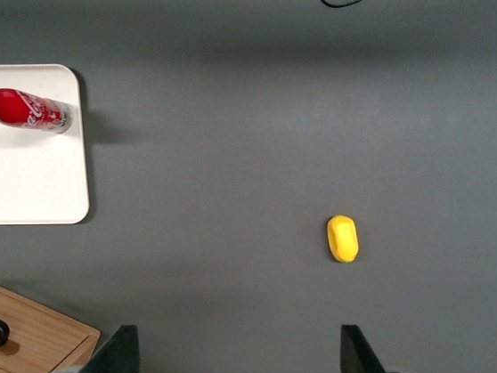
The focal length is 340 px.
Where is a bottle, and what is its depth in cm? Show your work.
Pixel: (21, 109)
Endpoints: (13, 127), (22, 92)
Apparent size = √((22 − 13)² + (127 − 92)²) = 36 px
Real size ≈ 4.9 cm
Depth = focal length × real size / apparent size = 340 × 4.9 / 36 = 46.3 cm
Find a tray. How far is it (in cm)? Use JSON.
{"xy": [21, 178], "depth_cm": 59.5}
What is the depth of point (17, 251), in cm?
61.4
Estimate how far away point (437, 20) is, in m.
0.555
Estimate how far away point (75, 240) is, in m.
0.611
